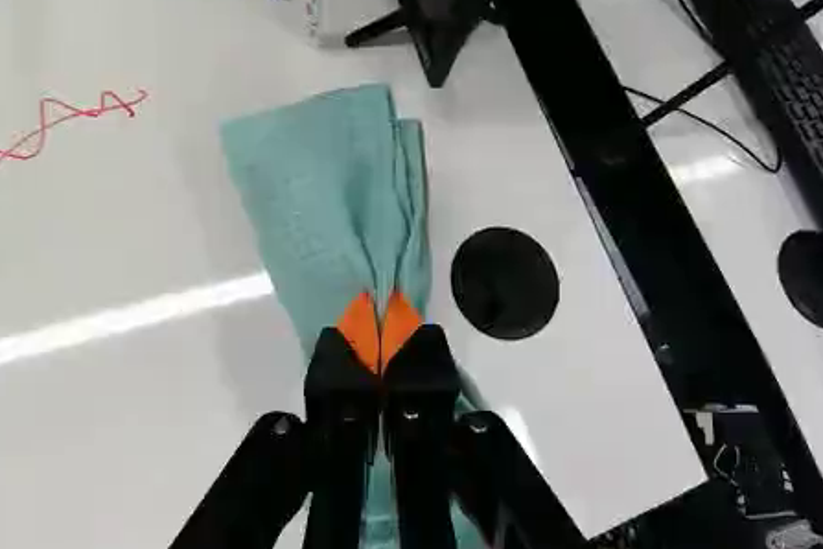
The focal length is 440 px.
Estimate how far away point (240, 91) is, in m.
0.37
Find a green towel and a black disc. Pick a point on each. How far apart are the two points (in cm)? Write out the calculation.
Green towel: pixel (334, 172), depth ≈ 19.8 cm
Black disc: pixel (505, 284), depth ≈ 34.9 cm
Difference across the image ≈ 13.8 cm
Depth difference = 34.9 − 19.8 = 15.1 cm
Total distance = √(difference across the image² + depth difference²) = √(13.8² + 15.1²) = 20.5 cm
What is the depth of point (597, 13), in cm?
43.6
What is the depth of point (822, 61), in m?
0.43
